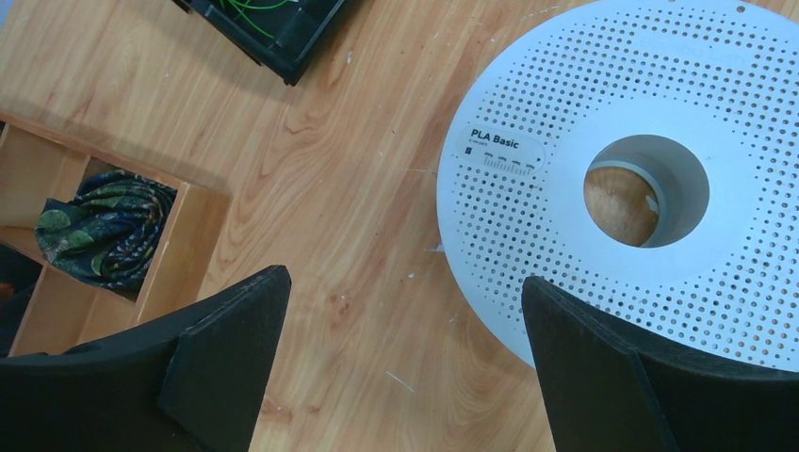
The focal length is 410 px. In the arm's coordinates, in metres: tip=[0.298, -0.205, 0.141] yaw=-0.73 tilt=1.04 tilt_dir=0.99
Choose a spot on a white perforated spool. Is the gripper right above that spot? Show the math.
White perforated spool: pixel (673, 70)
Going straight down, the gripper lands at: (454, 285)
Gap right in the picture ~ 0.116 m
Gap up in the picture ~ 0.104 m
Picture right, in the arm's axes = (cos(yaw), sin(yaw)) = (cos(-0.73), sin(-0.73)) = (0.745, -0.667)
Picture up, in the arm's axes = (-sin(yaw), cos(yaw)) = (0.667, 0.745)
Move = gap right * picture right + gap up * picture up = 0.116 * (0.745, -0.667) + 0.104 * (0.667, 0.745) = (0.156, 0.000) m
Goal = tip + move = (0.298, -0.205) + (0.156, 0.000) = (0.454, -0.205) m
Distance to move = sqrt(0.156**2 + 0.000**2) = 0.156 m
Lined up (within 0.02 m)? 0.156 >= 0.02, so no
